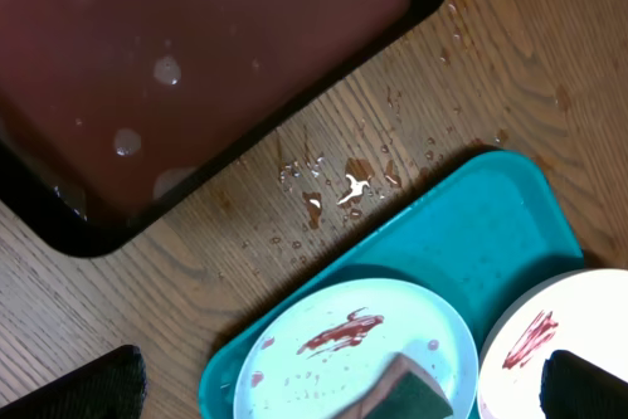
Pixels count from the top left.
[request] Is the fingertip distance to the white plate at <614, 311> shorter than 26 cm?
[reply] no
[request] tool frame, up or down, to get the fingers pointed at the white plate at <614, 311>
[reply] Move the gripper down.
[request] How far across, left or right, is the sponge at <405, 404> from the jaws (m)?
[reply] About 0.047 m right.
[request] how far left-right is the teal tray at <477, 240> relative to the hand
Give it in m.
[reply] Estimate: 0.104 m right.
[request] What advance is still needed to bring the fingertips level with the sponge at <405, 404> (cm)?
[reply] Something like 14.3 cm.
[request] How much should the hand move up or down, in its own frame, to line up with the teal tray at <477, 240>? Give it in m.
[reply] You'd move 0.079 m down.
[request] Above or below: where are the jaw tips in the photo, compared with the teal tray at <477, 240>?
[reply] In the photo, the jaw tips are below the teal tray at <477, 240>.
